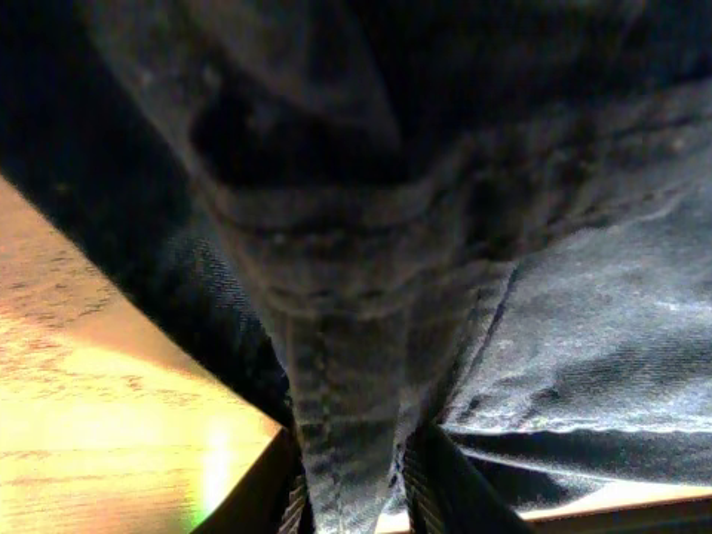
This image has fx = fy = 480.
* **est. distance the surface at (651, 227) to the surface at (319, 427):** 2.2 in.
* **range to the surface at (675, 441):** 4.8 in.
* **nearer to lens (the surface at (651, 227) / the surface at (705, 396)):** The surface at (651, 227).
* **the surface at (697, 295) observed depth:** 2.9 in.
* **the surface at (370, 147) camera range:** 2.0 in.
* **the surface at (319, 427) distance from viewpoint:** 3.1 in.
